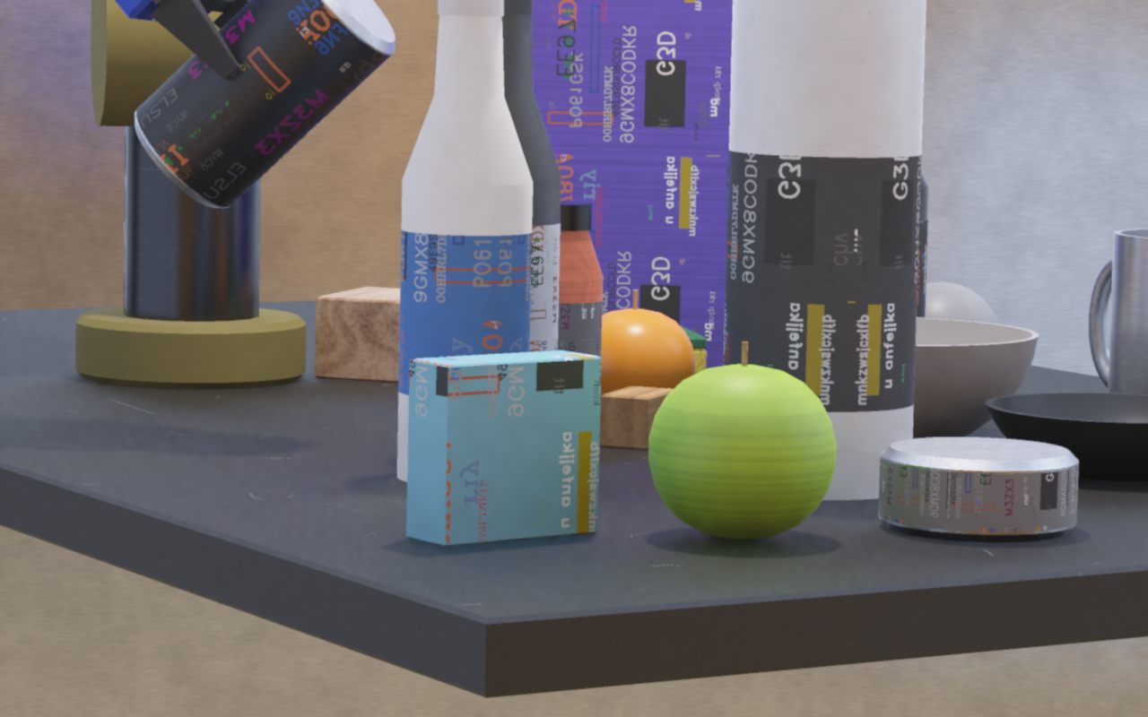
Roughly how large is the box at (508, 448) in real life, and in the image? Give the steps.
Actual span ≈ 8.4 cm
Edge pixels: (408, 446), (598, 450)
Span in pixels = sqrt((598 - 408)^2 + (450 - 446)^2) = 190 px
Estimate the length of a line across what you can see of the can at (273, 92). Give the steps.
Actual span ≈ 6.2 cm
Edge pixels: (221, 37), (310, 131)
Span in pixels = sqrt((310 - 221)^2 + (131 - 37)^2) = 129 px
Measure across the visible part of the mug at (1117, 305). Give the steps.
Actual span ≈ 8.2 cm
Edge pixels: (1117, 230), (1117, 393)
Span in pixels = 393 - 230 = 163 px
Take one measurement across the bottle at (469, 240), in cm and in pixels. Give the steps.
Actual span ≈ 5.9 cm
Edge pixels: (401, 239), (531, 241)
Span in pixels = sqrt((531 - 401)^2 + (241 - 239)^2) = 130 px
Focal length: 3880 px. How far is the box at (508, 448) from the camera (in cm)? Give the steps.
Depth = focal length * actual span / span in pixels = 3880 * 8.4 / 190 = 171.5 cm
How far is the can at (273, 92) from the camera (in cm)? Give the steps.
Depth = focal length * actual span / span in pixels = 3880 * 6.2 / 129 = 186.5 cm
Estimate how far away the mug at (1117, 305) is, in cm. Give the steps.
Depth = focal length * actual span / span in pixels = 3880 * 8.2 / 163 = 195.2 cm
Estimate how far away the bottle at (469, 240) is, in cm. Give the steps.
Depth = focal length * actual span / span in pixels = 3880 * 5.9 / 130 = 176.1 cm
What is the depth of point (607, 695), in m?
4.474
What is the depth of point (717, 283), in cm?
219.1
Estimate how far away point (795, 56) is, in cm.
173.4
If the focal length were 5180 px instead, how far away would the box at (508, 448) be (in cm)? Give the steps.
Depth = focal length * actual span / span in pixels = 5180 * 8.4 / 190 = 229.0 cm
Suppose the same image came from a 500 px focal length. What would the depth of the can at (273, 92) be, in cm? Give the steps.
Depth = focal length * actual span / span in pixels = 500 * 6.2 / 129 = 24.0 cm
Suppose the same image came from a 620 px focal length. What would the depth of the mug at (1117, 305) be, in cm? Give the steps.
Depth = focal length * actual span / span in pixels = 620 * 8.2 / 163 = 31.2 cm
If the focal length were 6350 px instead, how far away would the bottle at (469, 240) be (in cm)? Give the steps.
Depth = focal length * actual span / span in pixels = 6350 * 5.9 / 130 = 288.2 cm
